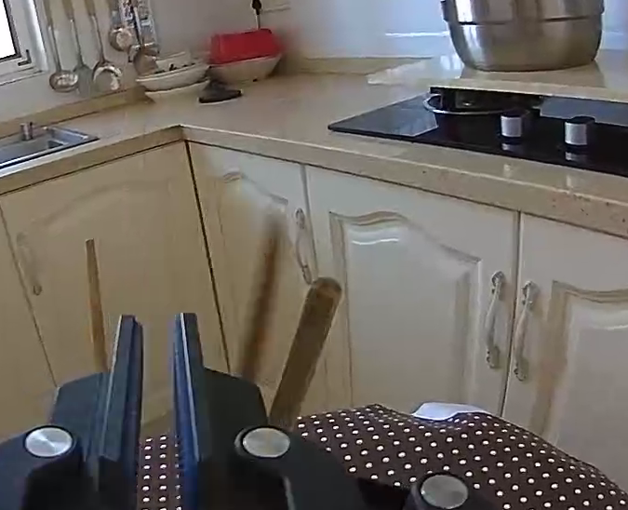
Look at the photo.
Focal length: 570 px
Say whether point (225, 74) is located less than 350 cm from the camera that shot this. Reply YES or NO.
YES
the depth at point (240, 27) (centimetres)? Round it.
Close to 182 cm.
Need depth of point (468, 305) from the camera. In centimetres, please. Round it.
Somewhere near 74 cm.
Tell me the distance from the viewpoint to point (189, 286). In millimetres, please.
1307 mm or so.
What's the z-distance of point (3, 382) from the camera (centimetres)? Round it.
I'd estimate 108 cm.
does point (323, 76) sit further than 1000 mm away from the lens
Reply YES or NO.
YES
